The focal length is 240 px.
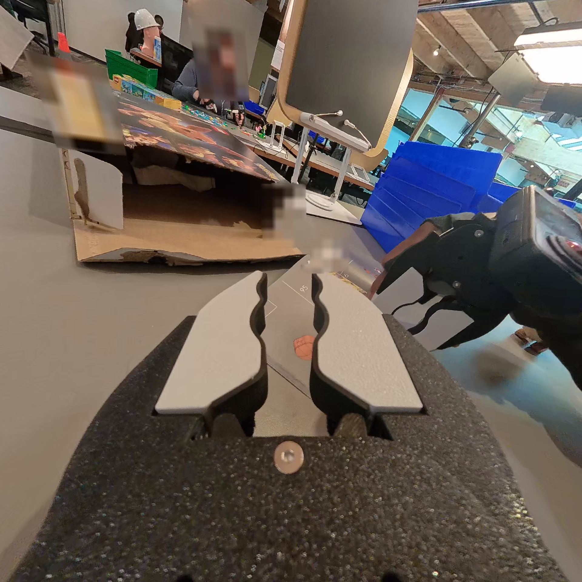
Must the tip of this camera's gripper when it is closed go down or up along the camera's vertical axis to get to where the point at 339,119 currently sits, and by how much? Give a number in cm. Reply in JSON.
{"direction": "up", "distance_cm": 38.2}

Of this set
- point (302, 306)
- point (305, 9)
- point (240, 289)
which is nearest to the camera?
point (240, 289)

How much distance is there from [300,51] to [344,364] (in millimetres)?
604

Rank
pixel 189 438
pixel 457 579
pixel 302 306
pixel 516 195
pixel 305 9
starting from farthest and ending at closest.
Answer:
pixel 305 9
pixel 302 306
pixel 516 195
pixel 189 438
pixel 457 579

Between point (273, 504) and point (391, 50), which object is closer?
point (273, 504)

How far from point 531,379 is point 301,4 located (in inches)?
28.34

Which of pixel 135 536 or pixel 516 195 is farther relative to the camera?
pixel 516 195

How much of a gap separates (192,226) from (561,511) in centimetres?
45.4

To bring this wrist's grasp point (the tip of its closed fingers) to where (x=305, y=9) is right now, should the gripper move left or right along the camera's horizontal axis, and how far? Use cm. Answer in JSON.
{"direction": "right", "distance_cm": 2.6}

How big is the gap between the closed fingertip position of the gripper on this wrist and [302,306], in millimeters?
122

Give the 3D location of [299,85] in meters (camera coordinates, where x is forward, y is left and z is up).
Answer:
(0.483, -0.017, 0.406)

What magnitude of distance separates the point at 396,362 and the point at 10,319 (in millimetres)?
219

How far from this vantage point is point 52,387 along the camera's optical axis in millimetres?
134

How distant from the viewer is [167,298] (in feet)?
0.696

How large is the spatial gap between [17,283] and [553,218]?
33.6 centimetres

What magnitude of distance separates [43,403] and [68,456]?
3.3 cm

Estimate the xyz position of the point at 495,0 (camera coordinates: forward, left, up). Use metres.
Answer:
(3.015, -2.521, 3.584)

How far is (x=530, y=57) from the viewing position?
65.9cm

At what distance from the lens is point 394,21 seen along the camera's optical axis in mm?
527

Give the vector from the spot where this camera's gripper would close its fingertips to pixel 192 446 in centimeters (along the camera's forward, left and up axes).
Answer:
(-9.3, 2.0, -4.2)

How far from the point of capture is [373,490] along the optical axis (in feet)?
0.148

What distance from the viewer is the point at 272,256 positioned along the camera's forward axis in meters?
0.314

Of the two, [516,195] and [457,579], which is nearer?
[457,579]

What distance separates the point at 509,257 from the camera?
0.398 ft

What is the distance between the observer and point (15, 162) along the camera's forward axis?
271mm

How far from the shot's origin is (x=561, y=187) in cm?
494.2

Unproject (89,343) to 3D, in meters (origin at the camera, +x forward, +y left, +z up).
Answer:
(0.159, 0.131, -0.034)
